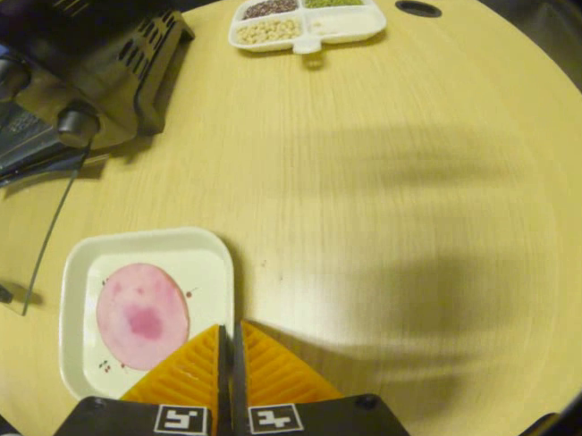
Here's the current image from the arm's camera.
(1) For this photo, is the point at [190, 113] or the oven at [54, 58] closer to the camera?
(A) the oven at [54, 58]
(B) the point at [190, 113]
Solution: (A)
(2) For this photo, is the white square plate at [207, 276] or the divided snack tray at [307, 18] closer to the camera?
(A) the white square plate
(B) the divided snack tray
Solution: (A)
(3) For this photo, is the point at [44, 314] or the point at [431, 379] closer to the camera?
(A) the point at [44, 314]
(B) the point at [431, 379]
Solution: (B)
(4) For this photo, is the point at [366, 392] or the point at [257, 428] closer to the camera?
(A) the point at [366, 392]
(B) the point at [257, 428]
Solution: (B)
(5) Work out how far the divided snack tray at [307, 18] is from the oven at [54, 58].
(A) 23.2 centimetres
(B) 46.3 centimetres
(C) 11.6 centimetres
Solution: (A)
